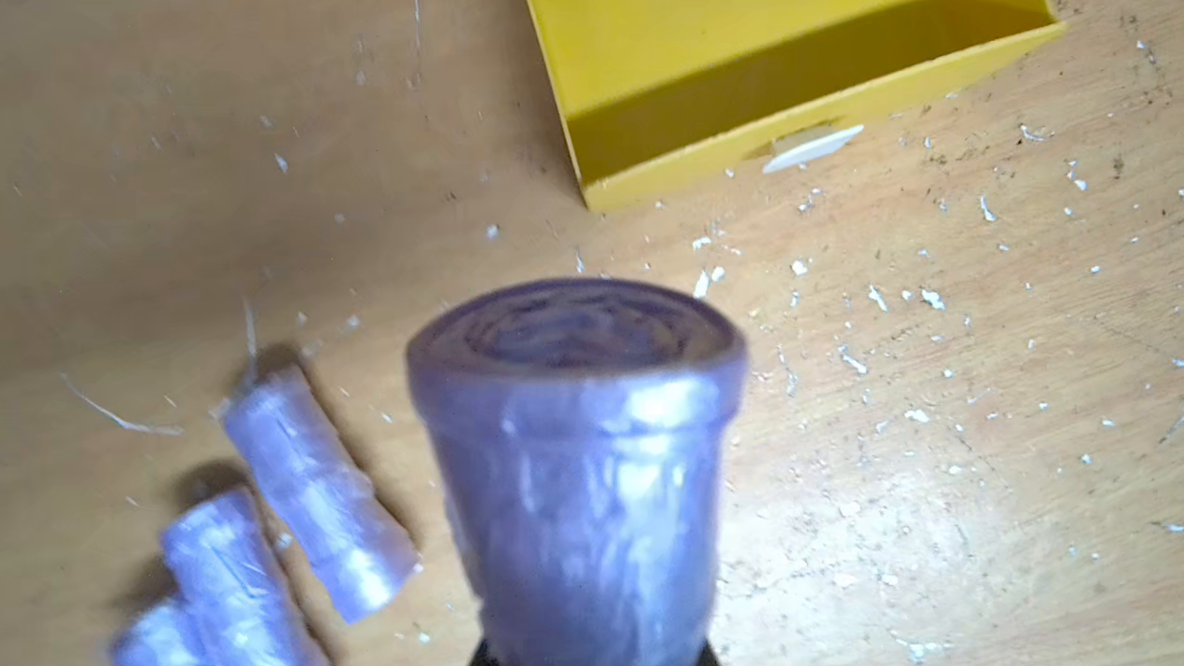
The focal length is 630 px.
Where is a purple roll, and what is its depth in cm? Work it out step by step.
Pixel: (363, 558)
Edges: (254, 388), (390, 601)
Span in pixels = √((390 − 254)² + (601 − 388)²) = 253 px
Real span ≈ 10.2 cm
Depth = focal length × real span / span in pixels = 630 × 10.2 / 253 = 25.4 cm
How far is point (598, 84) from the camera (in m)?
0.29
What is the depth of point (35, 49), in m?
0.30
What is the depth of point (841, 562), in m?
0.28
